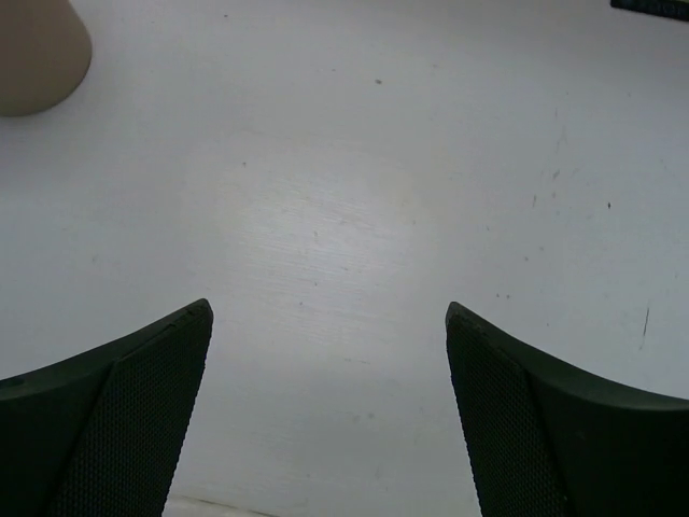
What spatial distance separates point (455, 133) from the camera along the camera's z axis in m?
0.488

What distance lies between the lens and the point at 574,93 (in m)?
0.507

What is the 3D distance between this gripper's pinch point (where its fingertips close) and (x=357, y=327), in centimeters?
28.9

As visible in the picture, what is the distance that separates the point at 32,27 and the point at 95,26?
4.67 inches

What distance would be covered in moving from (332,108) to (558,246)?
0.299m

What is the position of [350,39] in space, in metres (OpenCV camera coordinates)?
(0.007, -0.275, 0.511)

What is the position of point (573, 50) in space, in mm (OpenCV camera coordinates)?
(286, -269, 521)

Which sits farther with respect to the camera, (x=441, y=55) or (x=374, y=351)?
(x=441, y=55)

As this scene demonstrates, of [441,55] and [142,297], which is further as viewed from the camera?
[441,55]

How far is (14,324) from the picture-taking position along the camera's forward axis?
16.64 inches

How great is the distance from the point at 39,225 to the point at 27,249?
1.08 inches

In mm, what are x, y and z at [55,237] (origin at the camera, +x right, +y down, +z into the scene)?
(-308, -29, 444)

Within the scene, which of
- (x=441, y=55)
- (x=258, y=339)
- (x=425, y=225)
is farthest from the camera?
(x=441, y=55)

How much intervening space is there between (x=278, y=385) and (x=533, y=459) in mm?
365

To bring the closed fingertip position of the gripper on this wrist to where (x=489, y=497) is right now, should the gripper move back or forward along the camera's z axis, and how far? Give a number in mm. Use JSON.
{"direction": "back", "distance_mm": 46}

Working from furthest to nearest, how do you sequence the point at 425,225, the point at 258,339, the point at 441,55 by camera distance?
the point at 441,55 > the point at 425,225 > the point at 258,339

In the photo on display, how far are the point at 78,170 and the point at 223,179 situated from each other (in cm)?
16.1

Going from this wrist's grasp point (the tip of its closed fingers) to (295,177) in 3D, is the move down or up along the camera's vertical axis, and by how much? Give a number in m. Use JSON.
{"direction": "up", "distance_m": 0.114}

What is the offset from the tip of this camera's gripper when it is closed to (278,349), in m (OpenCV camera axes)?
(-0.061, 0.069, 0.277)

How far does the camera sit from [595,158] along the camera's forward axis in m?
0.489

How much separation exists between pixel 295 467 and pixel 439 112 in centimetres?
41.6

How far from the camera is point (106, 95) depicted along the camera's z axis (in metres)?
0.483

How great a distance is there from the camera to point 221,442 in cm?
40.5

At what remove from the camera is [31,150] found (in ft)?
1.527

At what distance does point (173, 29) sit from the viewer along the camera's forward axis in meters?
0.506

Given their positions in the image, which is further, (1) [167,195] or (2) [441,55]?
(2) [441,55]

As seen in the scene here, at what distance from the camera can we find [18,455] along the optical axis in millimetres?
64
